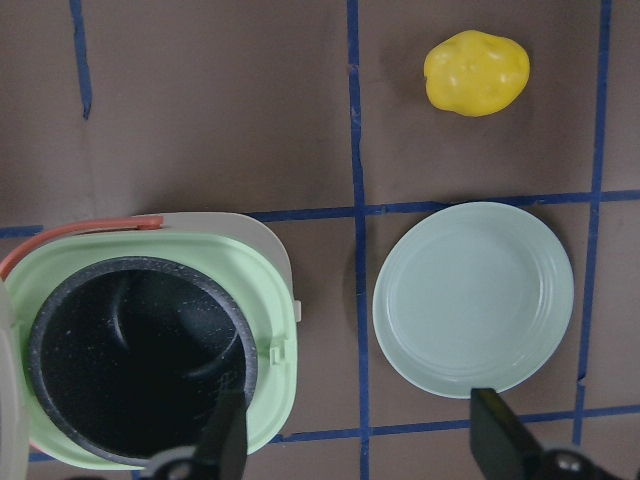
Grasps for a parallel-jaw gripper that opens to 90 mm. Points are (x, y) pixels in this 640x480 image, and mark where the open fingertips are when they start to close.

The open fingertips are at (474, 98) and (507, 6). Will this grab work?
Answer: No

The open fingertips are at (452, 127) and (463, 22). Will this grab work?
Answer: Yes

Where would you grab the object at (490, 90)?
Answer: [[459, 128], [480, 25]]

